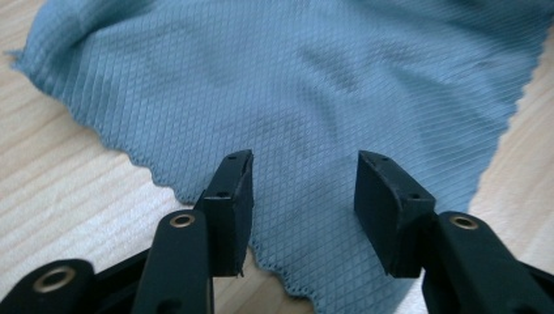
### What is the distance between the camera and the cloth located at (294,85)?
I'd estimate 13.8 centimetres.

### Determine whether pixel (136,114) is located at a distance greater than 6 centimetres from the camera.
Yep.

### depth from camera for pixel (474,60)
The camera is 15.5 centimetres from pixel (474,60).

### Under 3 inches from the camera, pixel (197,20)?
Nope.

